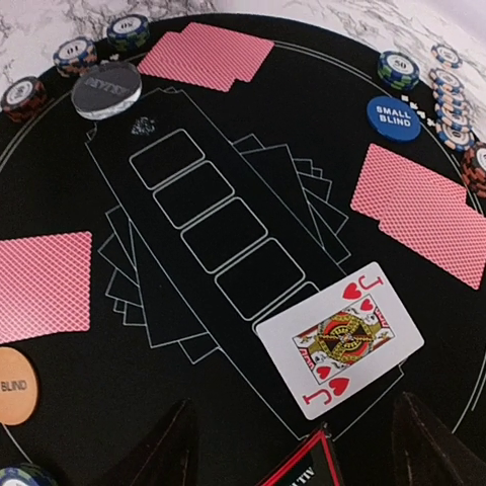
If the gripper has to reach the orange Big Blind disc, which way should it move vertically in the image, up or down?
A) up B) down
B) down
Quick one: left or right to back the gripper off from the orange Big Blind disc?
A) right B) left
A) right
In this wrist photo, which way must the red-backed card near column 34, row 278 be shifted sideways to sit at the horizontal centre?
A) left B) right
B) right
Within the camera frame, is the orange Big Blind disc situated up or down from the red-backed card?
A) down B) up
A) down
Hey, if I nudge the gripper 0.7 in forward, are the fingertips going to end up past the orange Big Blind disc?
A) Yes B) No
B) No
